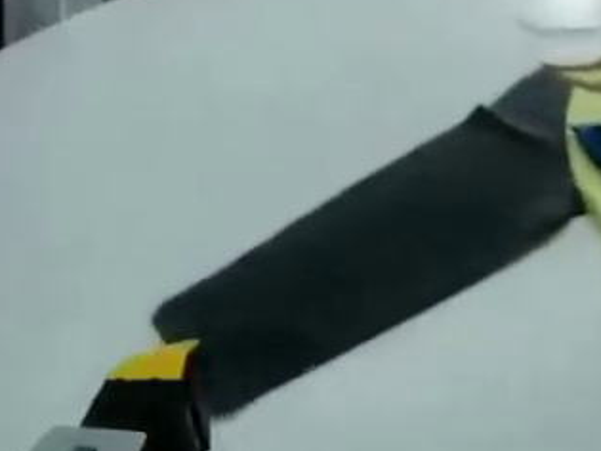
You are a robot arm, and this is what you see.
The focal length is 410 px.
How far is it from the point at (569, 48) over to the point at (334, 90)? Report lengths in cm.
32.6 cm
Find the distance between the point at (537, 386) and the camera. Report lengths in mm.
184 mm
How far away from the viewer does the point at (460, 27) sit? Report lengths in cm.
47.0 cm
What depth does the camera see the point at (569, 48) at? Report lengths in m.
0.409 m
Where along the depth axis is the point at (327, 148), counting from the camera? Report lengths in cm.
34.1 cm
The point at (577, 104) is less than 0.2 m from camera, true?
no
